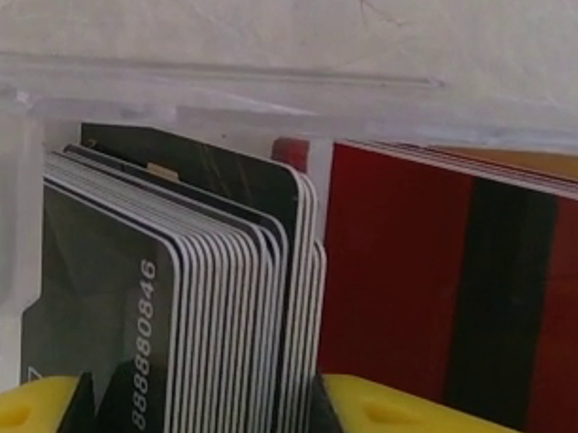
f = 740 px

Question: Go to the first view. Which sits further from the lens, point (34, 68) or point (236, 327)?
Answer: point (34, 68)

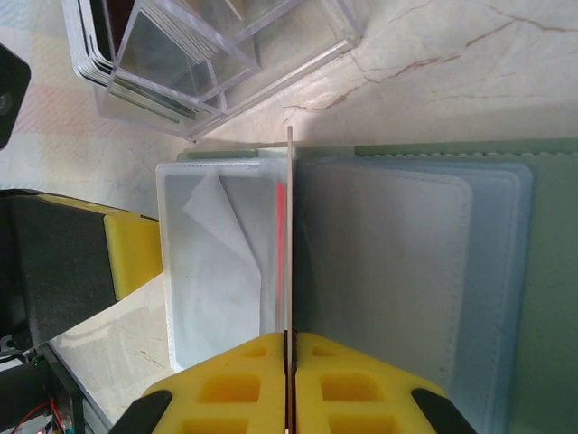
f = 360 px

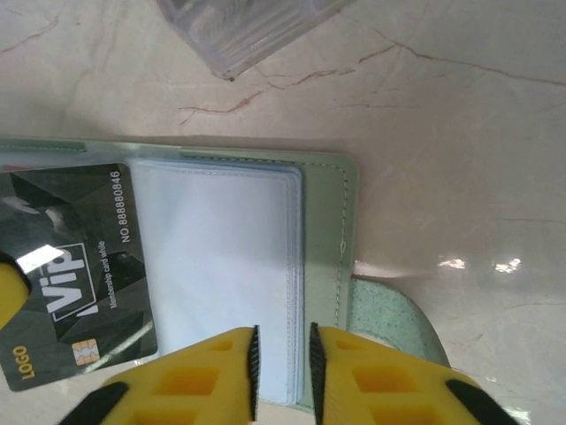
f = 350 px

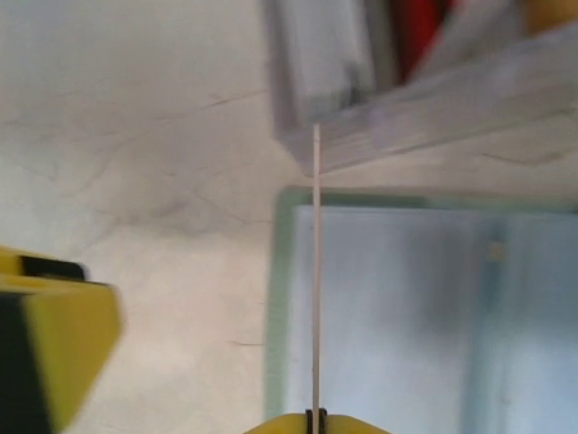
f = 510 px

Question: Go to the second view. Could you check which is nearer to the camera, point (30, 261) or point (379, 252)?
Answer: point (379, 252)

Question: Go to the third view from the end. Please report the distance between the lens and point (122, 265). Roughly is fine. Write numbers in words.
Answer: fourteen centimetres

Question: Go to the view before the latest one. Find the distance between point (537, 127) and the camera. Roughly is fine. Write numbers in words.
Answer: nine centimetres

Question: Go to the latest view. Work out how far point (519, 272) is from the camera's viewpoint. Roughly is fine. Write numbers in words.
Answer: fifteen centimetres

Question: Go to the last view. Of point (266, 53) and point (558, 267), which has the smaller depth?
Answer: point (558, 267)

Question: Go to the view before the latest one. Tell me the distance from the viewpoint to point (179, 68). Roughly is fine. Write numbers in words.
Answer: eleven centimetres

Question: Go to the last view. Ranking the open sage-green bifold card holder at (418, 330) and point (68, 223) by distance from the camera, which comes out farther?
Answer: point (68, 223)

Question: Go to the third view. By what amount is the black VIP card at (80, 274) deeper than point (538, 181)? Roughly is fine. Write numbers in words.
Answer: four centimetres

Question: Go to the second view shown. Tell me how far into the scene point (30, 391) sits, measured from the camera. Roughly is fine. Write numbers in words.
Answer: thirty-nine centimetres

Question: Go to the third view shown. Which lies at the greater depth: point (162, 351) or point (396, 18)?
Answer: point (162, 351)

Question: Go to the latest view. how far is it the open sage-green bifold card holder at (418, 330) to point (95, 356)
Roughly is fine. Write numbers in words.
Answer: ten centimetres

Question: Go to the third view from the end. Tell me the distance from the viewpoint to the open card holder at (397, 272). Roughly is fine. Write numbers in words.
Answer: nine centimetres

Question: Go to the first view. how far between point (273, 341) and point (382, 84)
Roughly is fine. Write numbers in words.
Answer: seven centimetres

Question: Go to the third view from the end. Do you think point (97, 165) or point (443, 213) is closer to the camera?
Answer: point (443, 213)

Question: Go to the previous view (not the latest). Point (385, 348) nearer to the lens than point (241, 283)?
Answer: yes

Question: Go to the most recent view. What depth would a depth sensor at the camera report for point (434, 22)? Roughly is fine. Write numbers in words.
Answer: eleven centimetres

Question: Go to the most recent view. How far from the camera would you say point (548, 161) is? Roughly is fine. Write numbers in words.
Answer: fifteen centimetres

